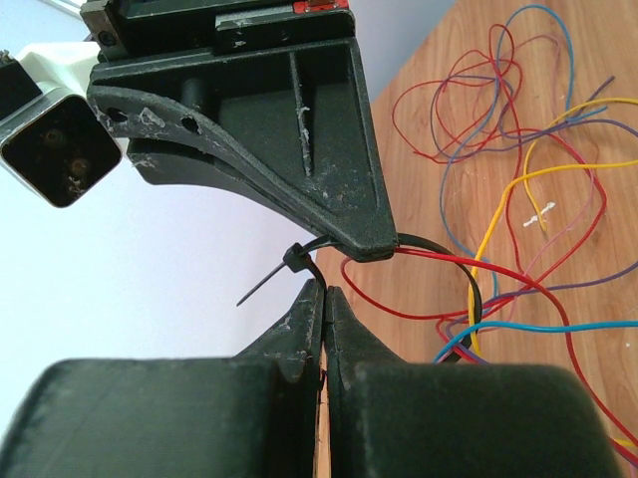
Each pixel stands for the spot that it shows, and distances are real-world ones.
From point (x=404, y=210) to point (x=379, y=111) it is 252mm.
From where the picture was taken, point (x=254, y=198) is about 151mm away.
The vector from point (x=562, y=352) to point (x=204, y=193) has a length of 562mm.
